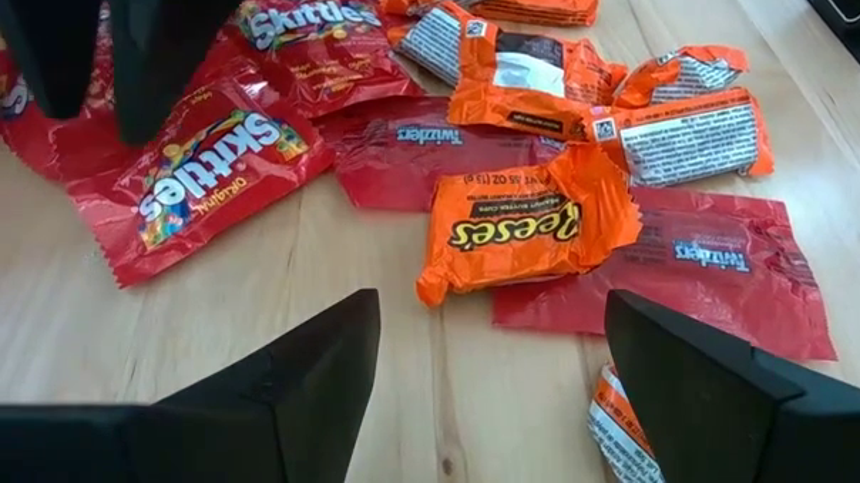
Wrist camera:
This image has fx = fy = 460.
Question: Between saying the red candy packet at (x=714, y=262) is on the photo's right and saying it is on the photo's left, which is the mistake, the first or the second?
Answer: the second

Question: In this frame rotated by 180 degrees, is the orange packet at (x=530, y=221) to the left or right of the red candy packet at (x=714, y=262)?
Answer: right

